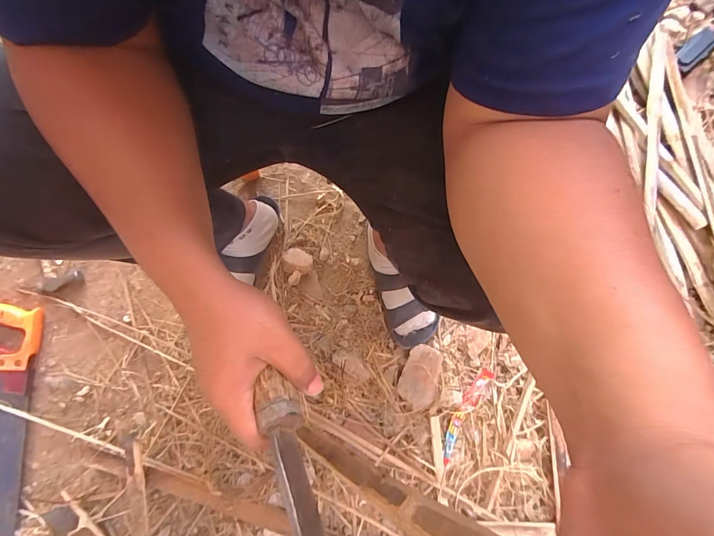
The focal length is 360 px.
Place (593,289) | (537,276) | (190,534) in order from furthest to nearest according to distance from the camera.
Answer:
(190,534) → (537,276) → (593,289)

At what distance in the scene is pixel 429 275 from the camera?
335 mm

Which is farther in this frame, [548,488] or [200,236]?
[548,488]

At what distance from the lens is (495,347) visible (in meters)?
0.699

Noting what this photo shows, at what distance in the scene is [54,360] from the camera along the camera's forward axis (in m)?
0.664

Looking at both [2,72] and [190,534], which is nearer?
[2,72]

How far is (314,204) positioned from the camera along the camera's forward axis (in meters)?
0.756

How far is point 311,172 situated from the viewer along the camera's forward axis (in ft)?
2.511

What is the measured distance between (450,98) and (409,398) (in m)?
0.497

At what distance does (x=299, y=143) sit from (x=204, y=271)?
214mm

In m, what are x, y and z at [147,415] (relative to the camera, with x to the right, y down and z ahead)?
(-0.379, 0.267, 0.653)

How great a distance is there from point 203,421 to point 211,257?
19.81 inches

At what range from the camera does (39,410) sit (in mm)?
647

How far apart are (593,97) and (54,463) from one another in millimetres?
927

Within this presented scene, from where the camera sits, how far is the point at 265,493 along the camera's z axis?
61.5cm

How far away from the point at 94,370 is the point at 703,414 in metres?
0.824

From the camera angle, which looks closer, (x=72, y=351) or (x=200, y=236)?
(x=200, y=236)

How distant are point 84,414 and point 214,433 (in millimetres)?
241

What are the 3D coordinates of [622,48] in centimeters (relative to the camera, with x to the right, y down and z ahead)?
(14.6, -12.1, 19.9)

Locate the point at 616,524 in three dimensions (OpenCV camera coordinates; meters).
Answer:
(0.080, 0.079, 0.111)

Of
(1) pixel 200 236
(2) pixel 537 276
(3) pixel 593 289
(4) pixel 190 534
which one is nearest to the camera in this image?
(3) pixel 593 289

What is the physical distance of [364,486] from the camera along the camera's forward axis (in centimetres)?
29.2

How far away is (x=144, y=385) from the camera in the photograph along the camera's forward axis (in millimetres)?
663
